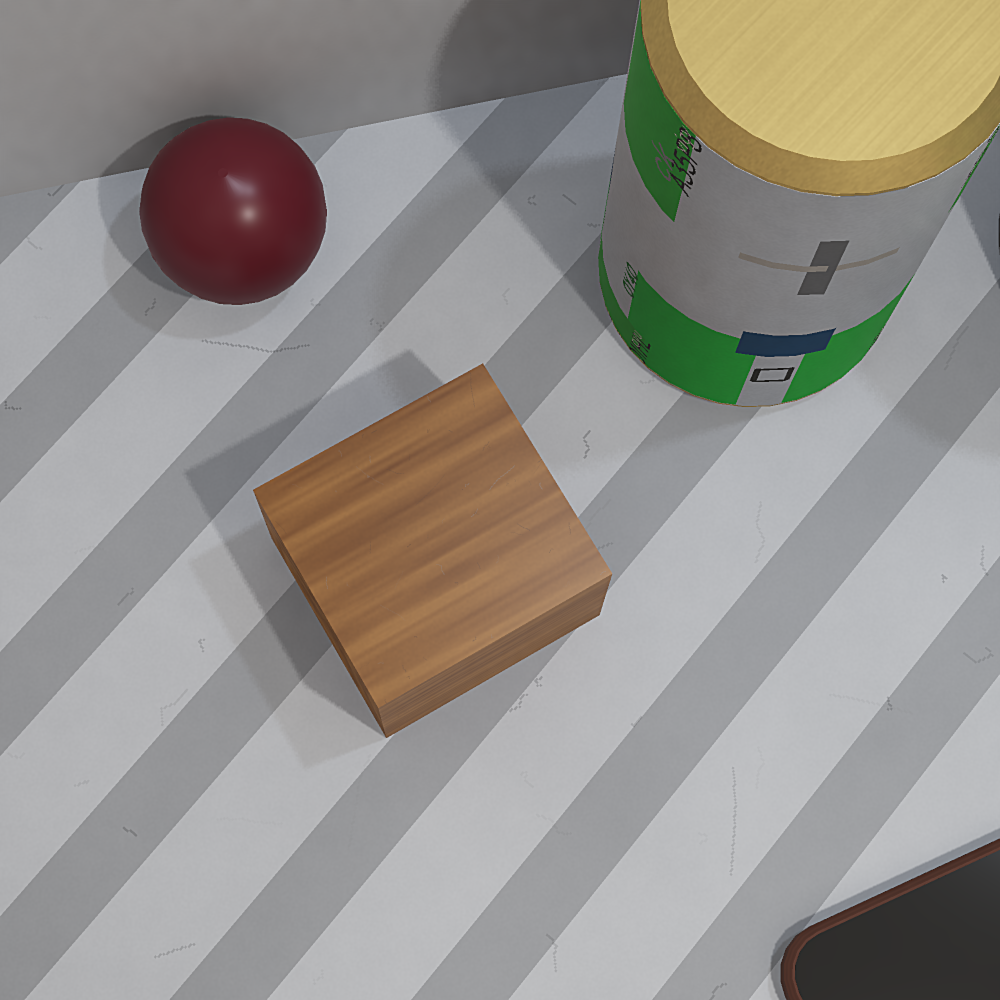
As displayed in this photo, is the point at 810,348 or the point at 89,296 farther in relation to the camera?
the point at 89,296

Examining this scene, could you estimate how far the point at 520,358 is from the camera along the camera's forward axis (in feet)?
1.464

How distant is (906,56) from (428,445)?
12.3cm

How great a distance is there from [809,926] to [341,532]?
0.125m

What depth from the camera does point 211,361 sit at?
44.5 cm

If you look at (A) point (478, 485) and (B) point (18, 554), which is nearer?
(A) point (478, 485)

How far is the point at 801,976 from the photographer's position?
0.404m

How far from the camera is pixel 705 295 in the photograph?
38.6cm

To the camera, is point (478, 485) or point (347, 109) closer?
point (478, 485)

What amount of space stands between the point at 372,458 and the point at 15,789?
0.104 metres

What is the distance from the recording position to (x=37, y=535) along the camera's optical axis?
0.434 meters

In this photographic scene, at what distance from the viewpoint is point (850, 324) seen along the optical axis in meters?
0.398

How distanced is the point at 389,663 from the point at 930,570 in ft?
0.408

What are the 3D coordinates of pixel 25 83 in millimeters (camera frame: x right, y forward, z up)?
(-96, 408, 84)

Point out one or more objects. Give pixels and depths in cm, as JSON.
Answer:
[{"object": "can", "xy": [786, 180], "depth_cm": 33.0}, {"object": "ball", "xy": [233, 211], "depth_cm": 41.3}]

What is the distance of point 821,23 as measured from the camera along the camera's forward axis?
333mm

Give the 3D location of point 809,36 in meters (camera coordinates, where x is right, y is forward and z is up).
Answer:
(0.051, 0.333, 0.076)

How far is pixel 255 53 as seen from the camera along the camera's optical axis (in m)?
0.417
